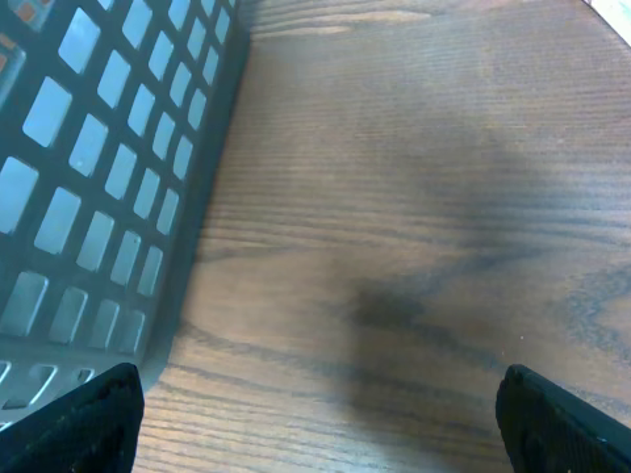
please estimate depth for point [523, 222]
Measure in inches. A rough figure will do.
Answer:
9in
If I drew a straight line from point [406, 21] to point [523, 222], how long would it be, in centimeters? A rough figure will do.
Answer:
17cm
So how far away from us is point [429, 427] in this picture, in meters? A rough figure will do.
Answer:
0.21m
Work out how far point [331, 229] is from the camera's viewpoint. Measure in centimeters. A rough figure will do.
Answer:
26cm
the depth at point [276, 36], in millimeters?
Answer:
338mm
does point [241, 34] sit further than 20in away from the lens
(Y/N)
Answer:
N
